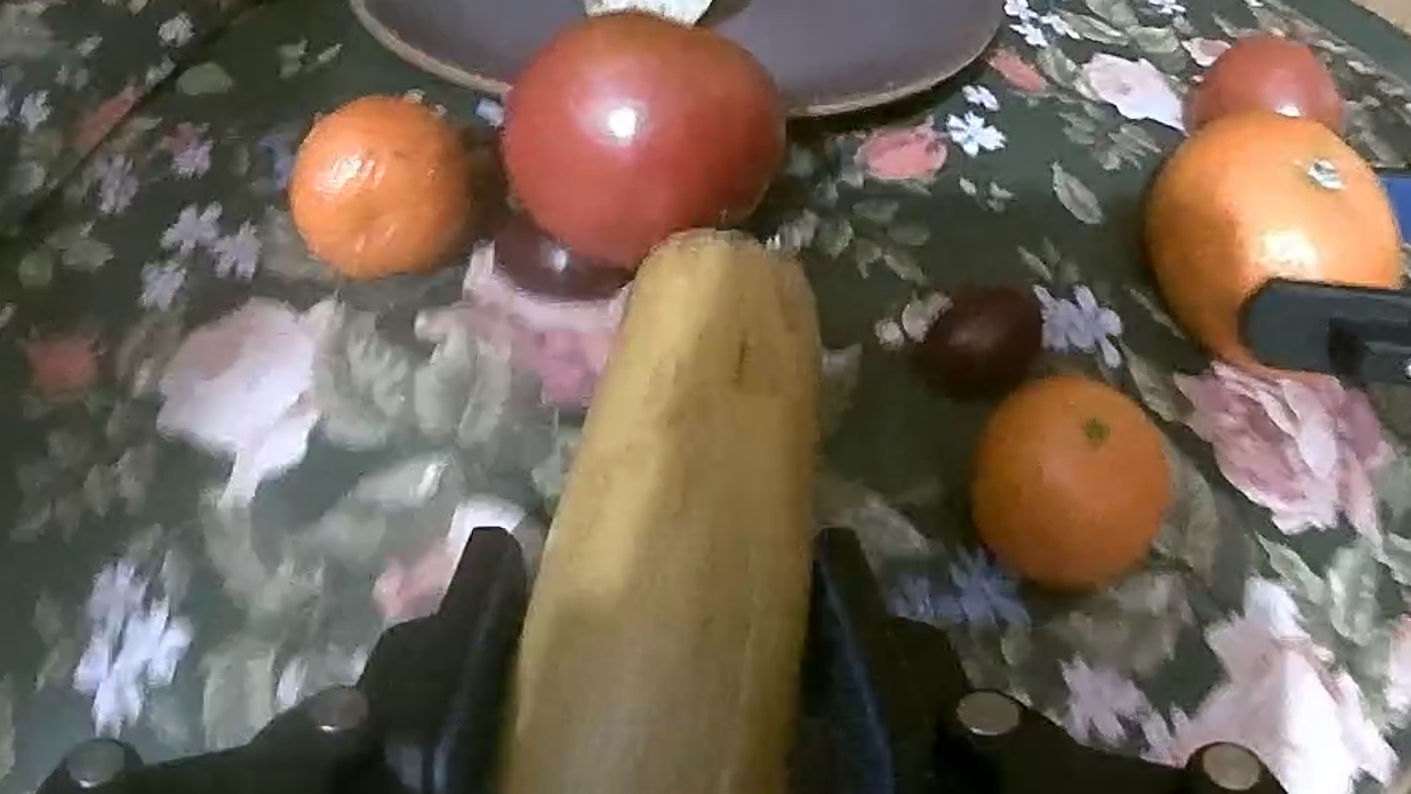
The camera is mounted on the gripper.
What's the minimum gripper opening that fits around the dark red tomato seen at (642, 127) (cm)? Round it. 5 cm
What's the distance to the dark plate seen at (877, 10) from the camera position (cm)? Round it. 23 cm
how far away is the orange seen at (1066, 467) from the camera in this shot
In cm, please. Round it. 11 cm
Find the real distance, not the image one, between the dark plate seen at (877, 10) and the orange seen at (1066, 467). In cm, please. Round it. 17 cm
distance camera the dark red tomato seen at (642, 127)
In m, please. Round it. 0.13 m
